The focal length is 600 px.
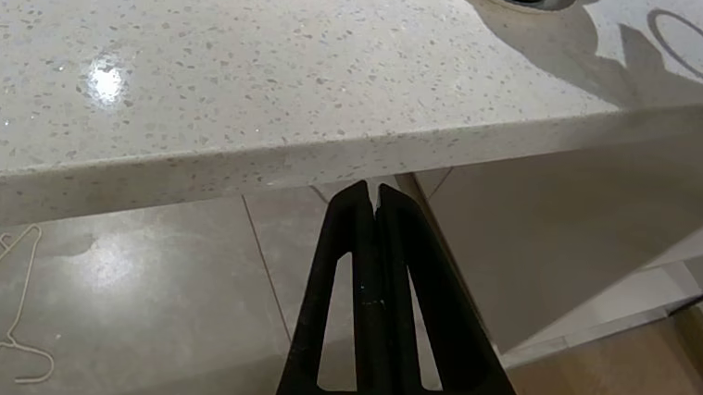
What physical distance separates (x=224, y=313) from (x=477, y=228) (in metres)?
0.500

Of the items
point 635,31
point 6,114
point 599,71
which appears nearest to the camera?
point 6,114

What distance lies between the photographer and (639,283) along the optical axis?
1.180 metres

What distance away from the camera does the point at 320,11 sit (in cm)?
34.5

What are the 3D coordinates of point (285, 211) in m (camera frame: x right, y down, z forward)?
(-0.141, 0.030, 1.262)

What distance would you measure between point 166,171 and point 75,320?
2.843ft

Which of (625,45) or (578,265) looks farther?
(578,265)

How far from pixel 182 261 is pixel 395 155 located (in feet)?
2.885

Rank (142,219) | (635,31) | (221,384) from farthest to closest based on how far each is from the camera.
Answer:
(142,219) → (221,384) → (635,31)

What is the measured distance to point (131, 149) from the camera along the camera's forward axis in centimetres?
25.6

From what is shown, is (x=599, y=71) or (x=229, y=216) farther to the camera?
(x=229, y=216)

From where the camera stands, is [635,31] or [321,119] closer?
[321,119]

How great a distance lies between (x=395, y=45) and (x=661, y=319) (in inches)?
51.60

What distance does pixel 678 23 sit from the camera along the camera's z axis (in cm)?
46.4

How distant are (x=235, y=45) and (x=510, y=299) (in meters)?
0.904

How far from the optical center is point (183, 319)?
1.064 metres

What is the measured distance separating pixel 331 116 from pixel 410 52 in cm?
7.7

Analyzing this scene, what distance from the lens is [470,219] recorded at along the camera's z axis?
3.810ft

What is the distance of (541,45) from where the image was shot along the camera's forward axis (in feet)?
1.293

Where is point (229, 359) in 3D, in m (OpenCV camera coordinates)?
(-0.222, 0.292, 1.057)

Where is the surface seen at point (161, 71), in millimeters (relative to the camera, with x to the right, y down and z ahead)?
(-91, -60, 285)

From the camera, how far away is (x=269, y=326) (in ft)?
3.645

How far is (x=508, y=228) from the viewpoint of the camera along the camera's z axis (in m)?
1.071
